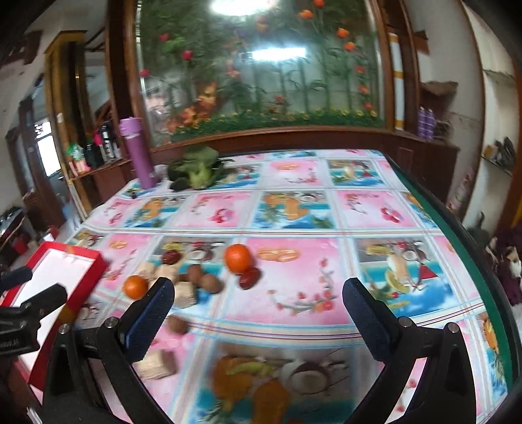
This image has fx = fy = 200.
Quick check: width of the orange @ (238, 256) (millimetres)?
roughly 31 millimetres
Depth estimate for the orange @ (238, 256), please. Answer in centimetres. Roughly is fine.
roughly 22 centimetres
